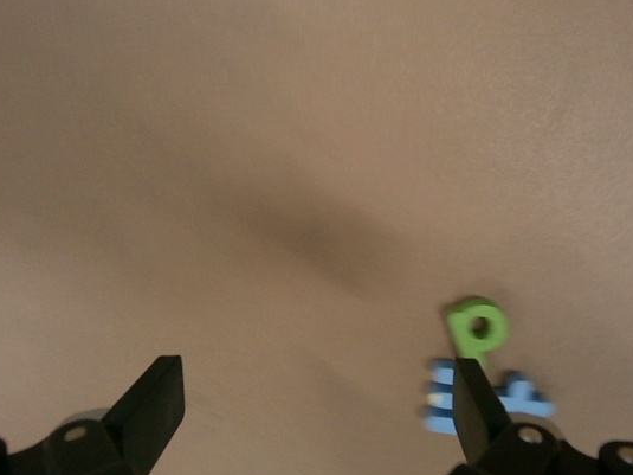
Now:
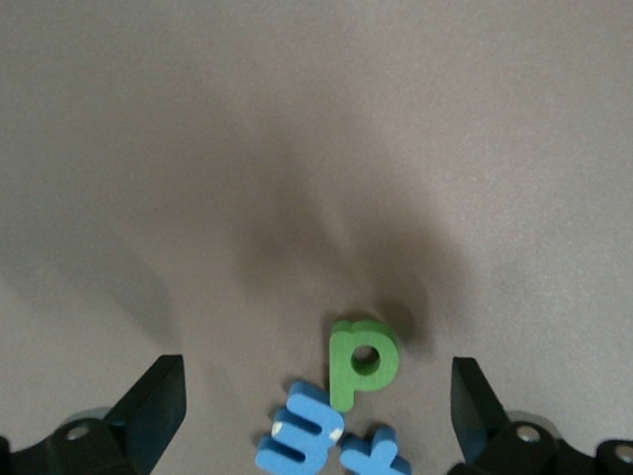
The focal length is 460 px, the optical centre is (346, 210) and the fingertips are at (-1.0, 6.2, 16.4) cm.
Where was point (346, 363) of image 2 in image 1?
[465, 334]
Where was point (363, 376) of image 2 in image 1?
[482, 339]
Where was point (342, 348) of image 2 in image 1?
[459, 325]
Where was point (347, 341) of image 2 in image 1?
[460, 318]
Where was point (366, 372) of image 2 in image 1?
[483, 336]
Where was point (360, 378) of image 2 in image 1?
[480, 342]
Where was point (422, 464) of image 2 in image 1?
[557, 391]
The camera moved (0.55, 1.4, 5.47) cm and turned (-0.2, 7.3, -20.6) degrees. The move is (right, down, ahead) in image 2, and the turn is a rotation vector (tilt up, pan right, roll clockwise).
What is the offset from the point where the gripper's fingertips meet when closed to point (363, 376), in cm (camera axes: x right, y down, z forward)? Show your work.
Same point in image 1: (482, 339)
Lens distortion: small, but there's too little parallax to triangulate reliably
Estimated depth ≈ 16.2 cm
Right of the camera = (x - centre x) × depth / focal length = (363 - 346) × 16.2 / 460 = 0.6 cm
Down from the camera = (y - centre y) × depth / focal length = (376 - 210) × 16.2 / 460 = 5.8 cm
From the fingertips = (right, down, depth) - fingertips = (0.6, 5.8, 16.2) - (-1.0, 6.2, 16.4) = (1.6, -0.4, -0.2) cm
Between the fingers? yes
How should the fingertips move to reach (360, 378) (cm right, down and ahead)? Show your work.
Same point in image 1: (480, 342)
Lens distortion: small
With the camera's turn undone = (480, 342) rotated by (0.2, -7.3, 20.6) degrees = (367, 365)
Parallax in y = 365 - 378 = -13 px
Pixels from centre = 365 - 210 = 155 px
Depth = (focal length × move down - pixels from centre × move ahead) / parallax = (460 × 1.4 - 155 × 5.47) / (-13) = (644 - 847.85) / (-13) = -203.85 / (-13) = 15.7 cm
Right of the camera = (x - centre x) × depth / focal length = (360 - 346) × 15.7 / 460 = 0.5 cm
Down from the camera = (y - centre y) × depth / focal length = (378 - 210) × 15.7 / 460 = 5.7 cm
From the fingertips = (right, down, depth) - fingertips = (0.5, 5.7, 15.7) - (-1.0, 6.2, 16.4) = (1.5, -0.5, -0.7) cm
Between the fingers? yes
